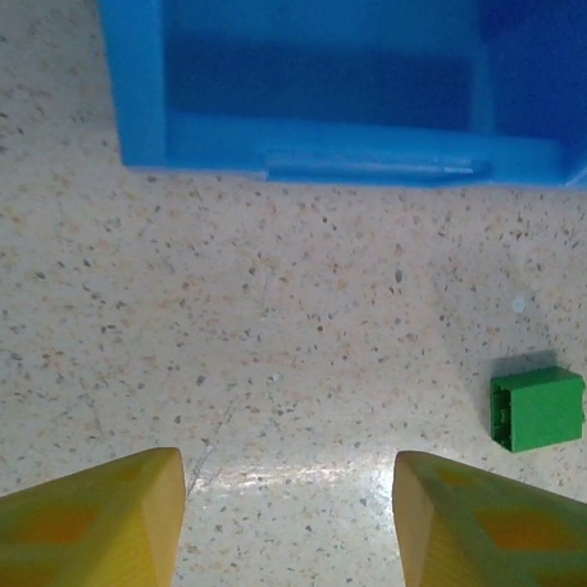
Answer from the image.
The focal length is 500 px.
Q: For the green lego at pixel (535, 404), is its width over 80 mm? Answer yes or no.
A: no
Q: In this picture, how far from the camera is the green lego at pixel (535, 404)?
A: ~0.225 m
